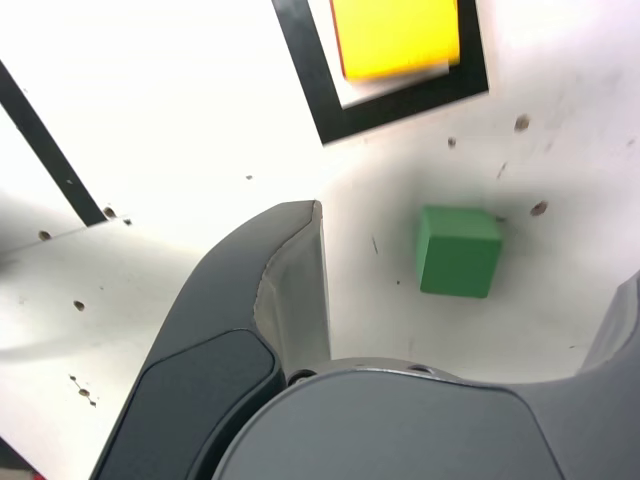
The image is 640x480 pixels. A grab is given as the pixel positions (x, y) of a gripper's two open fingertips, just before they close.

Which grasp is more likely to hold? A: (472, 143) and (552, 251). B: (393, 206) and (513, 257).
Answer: B

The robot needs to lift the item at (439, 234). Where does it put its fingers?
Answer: [[413, 290], [509, 193]]

